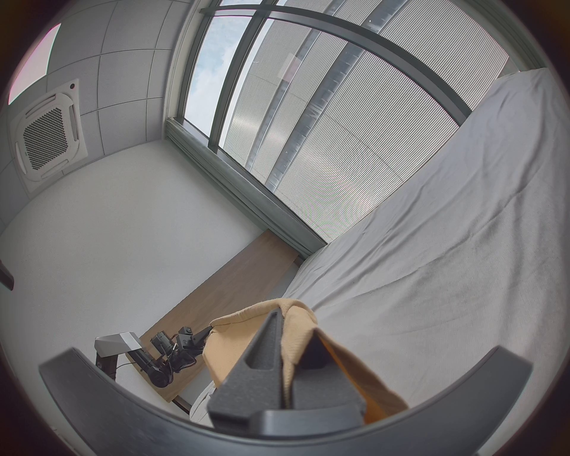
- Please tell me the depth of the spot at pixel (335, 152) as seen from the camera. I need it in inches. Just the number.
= 39.1
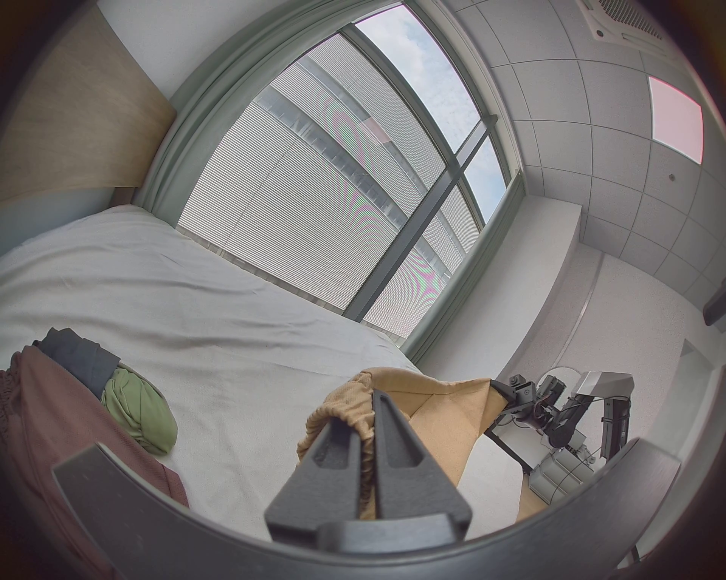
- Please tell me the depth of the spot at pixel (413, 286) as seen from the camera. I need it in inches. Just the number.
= 71.2
